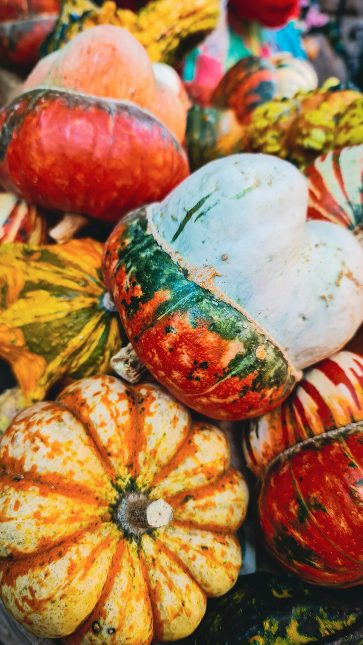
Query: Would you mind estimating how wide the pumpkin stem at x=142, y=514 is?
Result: Best guess: 2.0cm.
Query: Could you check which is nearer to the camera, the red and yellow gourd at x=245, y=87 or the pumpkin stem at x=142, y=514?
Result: The pumpkin stem is closer to the camera.
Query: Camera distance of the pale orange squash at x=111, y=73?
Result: Maybe 29.3cm.
